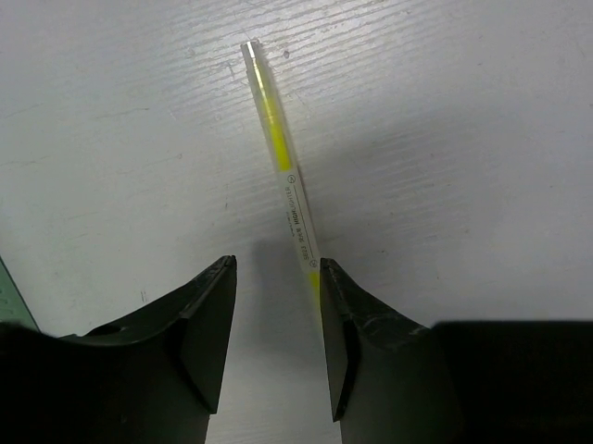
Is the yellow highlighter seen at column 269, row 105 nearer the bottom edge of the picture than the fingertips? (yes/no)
no
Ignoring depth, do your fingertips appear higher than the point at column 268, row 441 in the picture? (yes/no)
yes
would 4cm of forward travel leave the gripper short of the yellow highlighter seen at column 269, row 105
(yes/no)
yes
